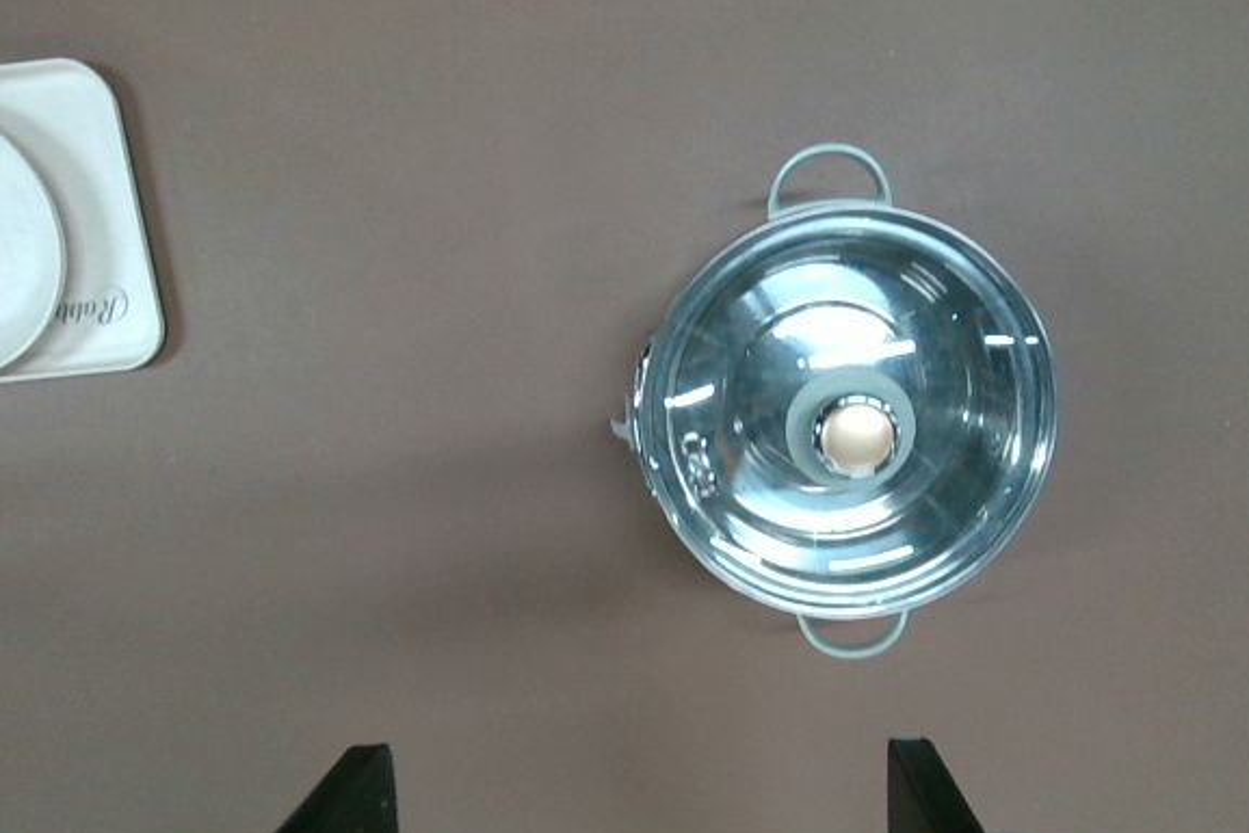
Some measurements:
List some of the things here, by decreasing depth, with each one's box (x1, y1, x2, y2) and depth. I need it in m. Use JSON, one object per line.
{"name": "white kitchen scale", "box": [0, 58, 165, 383], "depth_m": 0.625}
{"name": "pot with glass lid", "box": [615, 143, 1056, 658], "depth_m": 0.427}

